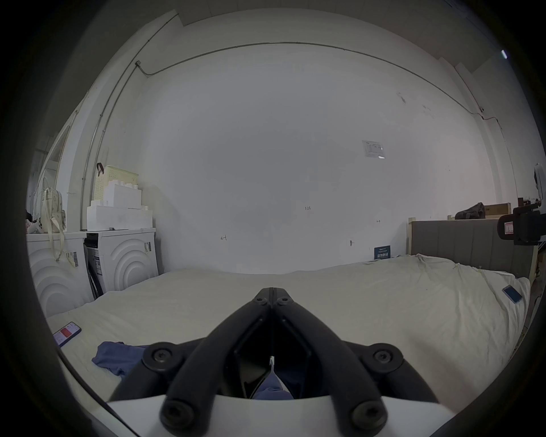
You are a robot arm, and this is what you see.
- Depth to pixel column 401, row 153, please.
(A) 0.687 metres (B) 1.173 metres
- B
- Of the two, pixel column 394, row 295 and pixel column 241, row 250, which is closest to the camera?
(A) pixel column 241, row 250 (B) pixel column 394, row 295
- B
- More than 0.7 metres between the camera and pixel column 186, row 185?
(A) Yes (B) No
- A
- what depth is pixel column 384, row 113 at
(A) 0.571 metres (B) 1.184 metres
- B
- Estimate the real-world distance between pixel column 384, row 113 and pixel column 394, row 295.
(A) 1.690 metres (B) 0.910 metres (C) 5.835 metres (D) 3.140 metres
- A
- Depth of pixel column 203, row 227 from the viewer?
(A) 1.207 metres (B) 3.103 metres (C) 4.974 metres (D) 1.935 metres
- A
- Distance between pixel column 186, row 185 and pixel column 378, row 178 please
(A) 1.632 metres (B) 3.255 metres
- A
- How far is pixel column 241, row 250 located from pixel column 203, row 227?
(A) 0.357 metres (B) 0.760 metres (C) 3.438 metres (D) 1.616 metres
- A
